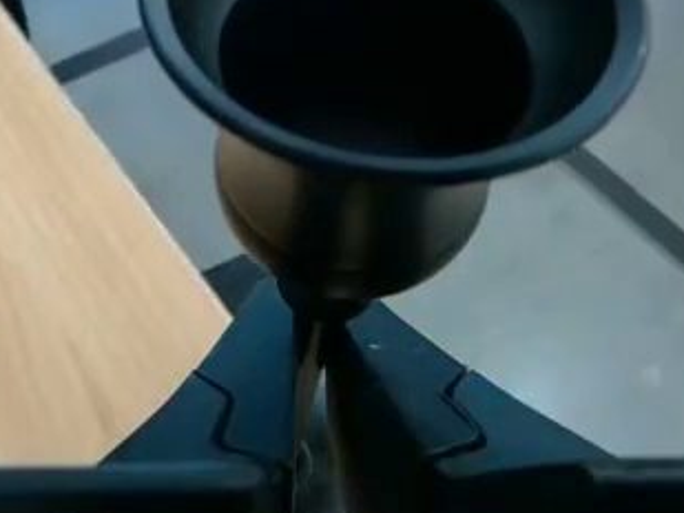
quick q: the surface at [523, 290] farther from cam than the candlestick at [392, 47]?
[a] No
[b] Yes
b
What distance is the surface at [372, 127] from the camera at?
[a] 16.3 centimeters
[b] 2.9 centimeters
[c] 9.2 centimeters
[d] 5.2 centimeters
c
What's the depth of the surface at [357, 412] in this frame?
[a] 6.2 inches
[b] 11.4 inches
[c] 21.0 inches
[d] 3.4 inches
d
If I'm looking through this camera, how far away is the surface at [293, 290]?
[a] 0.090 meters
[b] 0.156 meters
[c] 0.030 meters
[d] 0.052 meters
a
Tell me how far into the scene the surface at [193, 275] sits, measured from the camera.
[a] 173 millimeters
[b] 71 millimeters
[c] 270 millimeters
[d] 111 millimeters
c
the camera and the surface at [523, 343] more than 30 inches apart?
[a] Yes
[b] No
a
